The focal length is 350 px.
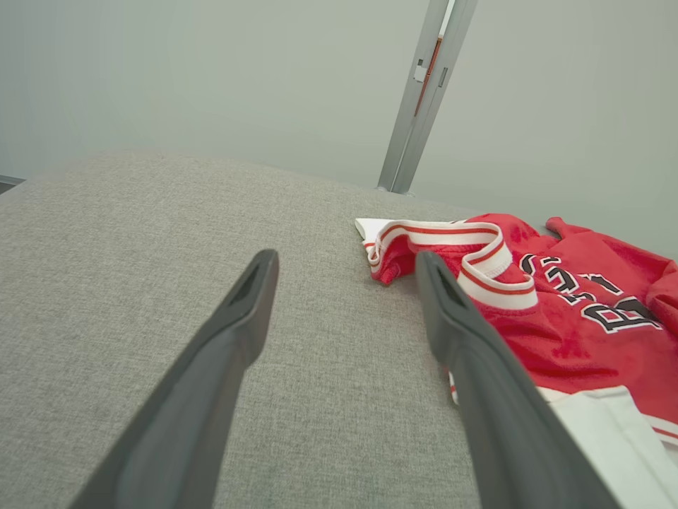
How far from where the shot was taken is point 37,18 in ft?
1.948

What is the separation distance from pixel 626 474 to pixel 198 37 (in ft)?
2.592

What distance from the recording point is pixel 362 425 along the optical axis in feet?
0.619

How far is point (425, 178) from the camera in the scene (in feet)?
2.464

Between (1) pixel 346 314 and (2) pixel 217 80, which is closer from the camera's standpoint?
(1) pixel 346 314

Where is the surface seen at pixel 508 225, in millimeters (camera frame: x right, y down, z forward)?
(176, -31, 358)

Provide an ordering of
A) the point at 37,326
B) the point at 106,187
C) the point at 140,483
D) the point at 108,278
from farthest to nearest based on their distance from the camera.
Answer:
the point at 106,187
the point at 108,278
the point at 37,326
the point at 140,483

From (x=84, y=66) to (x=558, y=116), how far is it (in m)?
0.939

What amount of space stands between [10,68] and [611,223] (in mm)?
1341

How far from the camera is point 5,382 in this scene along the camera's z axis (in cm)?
16.9

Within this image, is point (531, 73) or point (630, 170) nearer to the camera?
point (531, 73)

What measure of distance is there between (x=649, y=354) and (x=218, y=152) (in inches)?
29.44

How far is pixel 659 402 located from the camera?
0.727 feet

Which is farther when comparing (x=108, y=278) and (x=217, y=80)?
(x=217, y=80)

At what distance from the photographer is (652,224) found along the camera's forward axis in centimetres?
78.5

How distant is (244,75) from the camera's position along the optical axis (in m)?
0.646

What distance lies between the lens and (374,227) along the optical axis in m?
0.323

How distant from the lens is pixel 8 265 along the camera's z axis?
227 millimetres

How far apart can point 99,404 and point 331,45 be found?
644 millimetres

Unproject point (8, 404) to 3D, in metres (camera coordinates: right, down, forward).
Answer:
(-0.162, 0.074, 0.161)

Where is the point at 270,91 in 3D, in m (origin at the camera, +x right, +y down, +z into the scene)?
(-0.135, -0.320, 0.660)

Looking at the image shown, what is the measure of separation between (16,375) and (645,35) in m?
0.934

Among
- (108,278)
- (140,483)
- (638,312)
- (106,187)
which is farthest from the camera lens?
(106,187)
